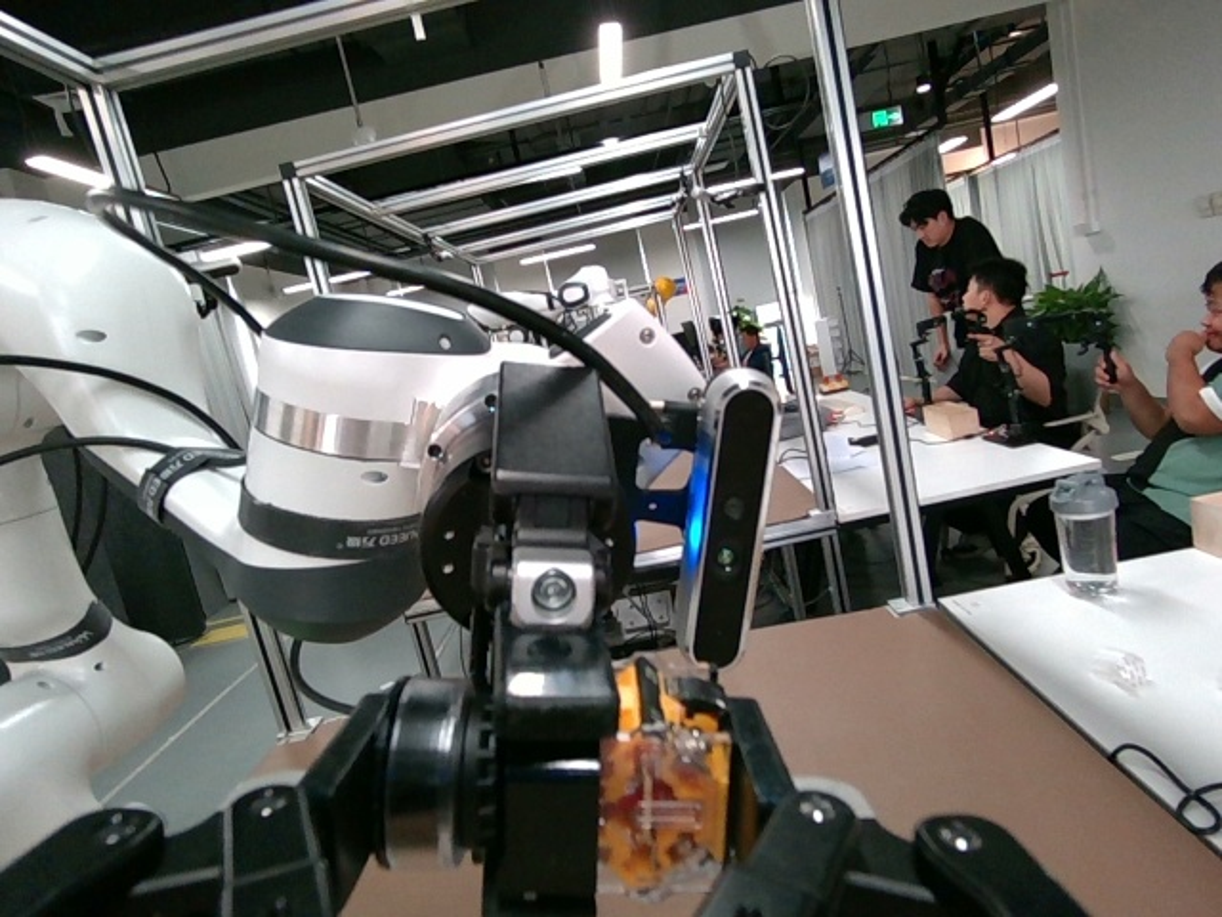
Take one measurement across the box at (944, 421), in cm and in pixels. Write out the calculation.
Real size ≈ 18.6 cm
Endpoints: (925, 421), (978, 421)
Size in pixels = 978 − 925 = 53 px
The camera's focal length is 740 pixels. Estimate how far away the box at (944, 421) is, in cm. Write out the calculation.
Depth = focal length × real size ÷ size in pixels = 740 × 18.6 ÷ 53 = 259.7 cm
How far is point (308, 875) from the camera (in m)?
0.092
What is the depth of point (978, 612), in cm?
122.7
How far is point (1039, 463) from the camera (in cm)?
208.7
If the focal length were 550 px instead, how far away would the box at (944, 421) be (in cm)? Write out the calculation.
Depth = focal length × real size ÷ size in pixels = 550 × 18.6 ÷ 53 = 193.0 cm
